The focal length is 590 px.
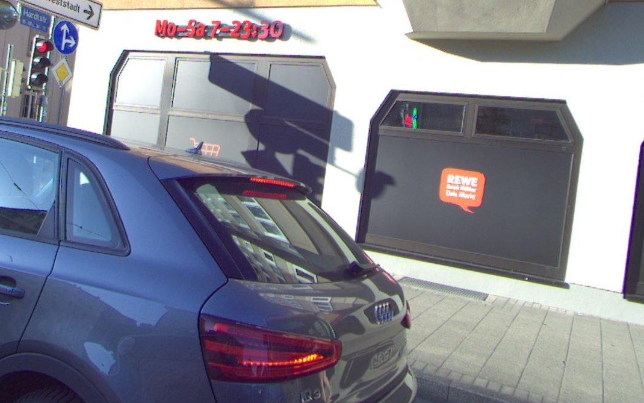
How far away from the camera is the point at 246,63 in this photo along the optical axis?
10521mm

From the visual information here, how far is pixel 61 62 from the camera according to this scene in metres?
9.83

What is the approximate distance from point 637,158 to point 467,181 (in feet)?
6.90

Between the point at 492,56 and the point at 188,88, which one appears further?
the point at 188,88

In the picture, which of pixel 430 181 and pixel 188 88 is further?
pixel 188 88

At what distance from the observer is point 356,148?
31.9 ft

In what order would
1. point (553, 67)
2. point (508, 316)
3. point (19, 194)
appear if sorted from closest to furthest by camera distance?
point (19, 194) < point (508, 316) < point (553, 67)

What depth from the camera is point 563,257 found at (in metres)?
8.72

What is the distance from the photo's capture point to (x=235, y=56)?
10601mm

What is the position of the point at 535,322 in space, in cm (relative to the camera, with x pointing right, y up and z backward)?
(251, -137, -761)

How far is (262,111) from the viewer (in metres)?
10.4

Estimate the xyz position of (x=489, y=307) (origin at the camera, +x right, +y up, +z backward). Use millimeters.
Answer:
(2133, -1313, -8218)

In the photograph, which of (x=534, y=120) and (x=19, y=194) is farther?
(x=534, y=120)

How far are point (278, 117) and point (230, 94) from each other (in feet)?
3.49

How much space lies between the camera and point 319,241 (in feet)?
8.65

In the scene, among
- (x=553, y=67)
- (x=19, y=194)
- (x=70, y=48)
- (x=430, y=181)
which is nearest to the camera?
(x=19, y=194)

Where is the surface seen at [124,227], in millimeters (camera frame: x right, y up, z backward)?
(-1126, -143, -3271)

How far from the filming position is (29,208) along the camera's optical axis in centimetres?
272

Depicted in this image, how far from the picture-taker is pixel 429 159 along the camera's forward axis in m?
9.37

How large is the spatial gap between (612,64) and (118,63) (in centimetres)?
864

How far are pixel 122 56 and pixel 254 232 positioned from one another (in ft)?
32.6

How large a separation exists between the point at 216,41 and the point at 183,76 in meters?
0.95

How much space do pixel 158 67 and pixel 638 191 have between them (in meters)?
8.18
